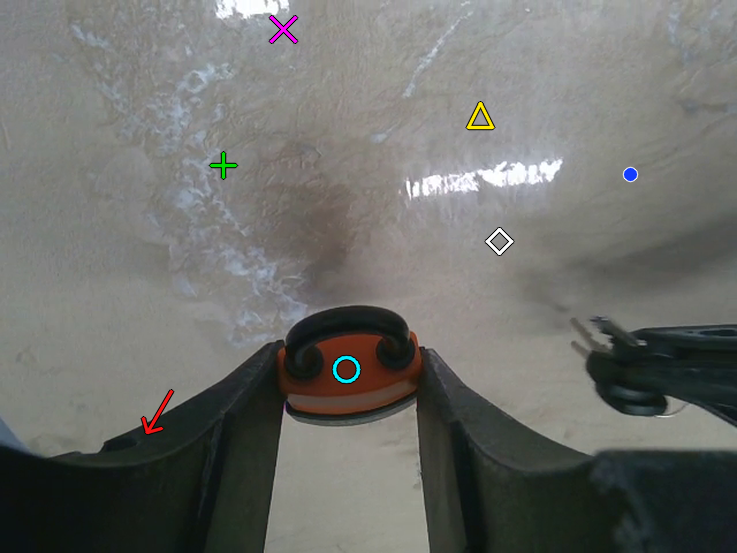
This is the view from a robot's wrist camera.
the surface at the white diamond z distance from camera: 185mm
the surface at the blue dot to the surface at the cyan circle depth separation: 48mm
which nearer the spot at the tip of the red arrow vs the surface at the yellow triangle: the spot at the tip of the red arrow
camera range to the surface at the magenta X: 141mm
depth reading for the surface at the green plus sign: 161mm
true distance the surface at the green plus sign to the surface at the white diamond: 111mm
